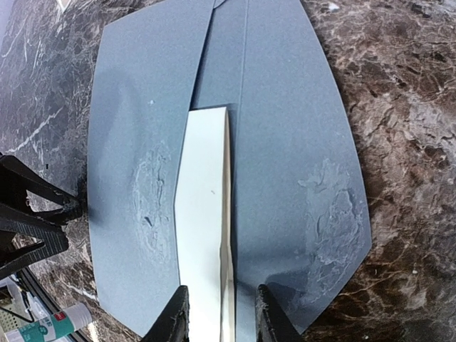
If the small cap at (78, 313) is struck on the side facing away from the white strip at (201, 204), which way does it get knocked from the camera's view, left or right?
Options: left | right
right

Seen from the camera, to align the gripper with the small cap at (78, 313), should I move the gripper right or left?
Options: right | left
left

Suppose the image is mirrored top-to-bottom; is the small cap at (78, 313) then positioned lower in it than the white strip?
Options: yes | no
no

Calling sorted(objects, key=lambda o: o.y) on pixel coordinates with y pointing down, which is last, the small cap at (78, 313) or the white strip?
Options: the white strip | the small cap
the small cap

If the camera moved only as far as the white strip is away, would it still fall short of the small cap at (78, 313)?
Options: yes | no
yes

